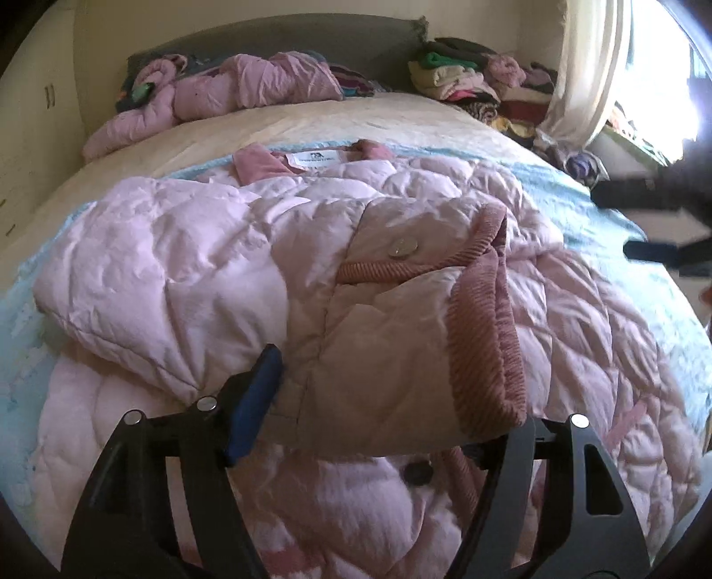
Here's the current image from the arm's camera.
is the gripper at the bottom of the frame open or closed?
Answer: It looks open, with its two sides spread well apart.
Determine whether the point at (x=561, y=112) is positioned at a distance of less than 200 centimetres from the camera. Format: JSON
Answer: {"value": true}
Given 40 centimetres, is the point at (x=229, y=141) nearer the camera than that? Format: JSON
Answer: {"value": false}
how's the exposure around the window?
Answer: The window at the upper right is blown out to white.
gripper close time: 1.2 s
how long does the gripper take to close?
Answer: 1.2 s
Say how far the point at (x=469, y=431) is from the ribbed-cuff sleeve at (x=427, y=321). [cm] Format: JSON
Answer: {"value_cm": 3.6}
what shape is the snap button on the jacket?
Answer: round
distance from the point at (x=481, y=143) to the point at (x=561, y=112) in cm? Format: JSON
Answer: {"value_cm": 123.8}
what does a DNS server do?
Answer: translates domain names to IP addresses
